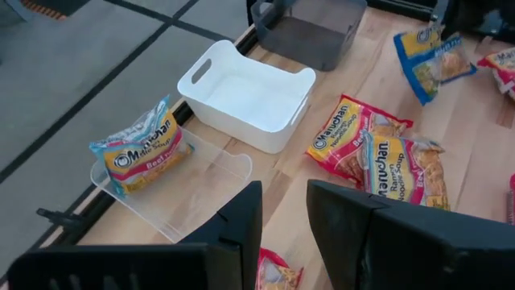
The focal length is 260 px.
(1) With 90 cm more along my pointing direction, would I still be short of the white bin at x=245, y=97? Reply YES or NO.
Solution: NO
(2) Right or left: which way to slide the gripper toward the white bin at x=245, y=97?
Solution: Left, that's it.
